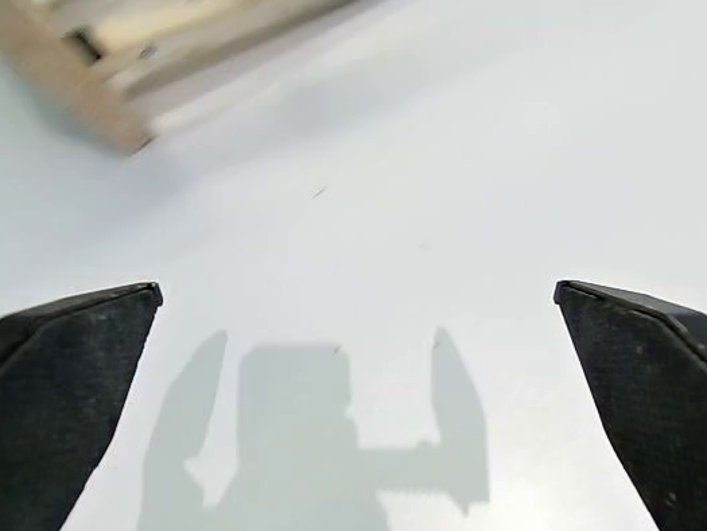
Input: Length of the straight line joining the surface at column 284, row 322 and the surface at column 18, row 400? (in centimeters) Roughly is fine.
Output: 13 cm.
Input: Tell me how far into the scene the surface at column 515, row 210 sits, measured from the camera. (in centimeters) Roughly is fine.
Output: 21 cm.
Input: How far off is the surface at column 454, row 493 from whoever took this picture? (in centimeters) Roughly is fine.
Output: 15 cm.
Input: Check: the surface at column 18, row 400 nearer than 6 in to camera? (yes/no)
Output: Yes.
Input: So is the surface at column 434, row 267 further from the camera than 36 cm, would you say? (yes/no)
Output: No.
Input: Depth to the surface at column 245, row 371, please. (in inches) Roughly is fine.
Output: 7 in.
